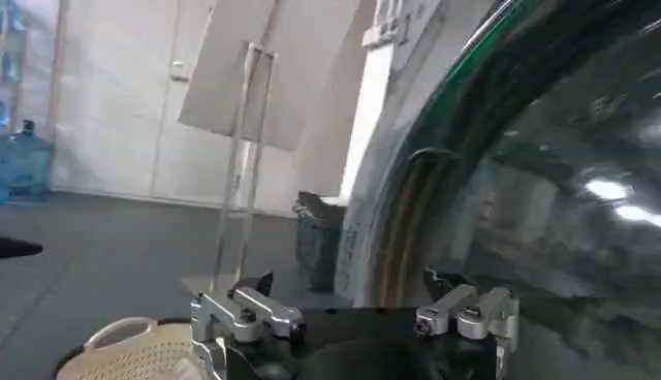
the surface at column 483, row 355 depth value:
5 inches
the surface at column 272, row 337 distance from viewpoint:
5 inches
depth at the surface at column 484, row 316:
5 inches
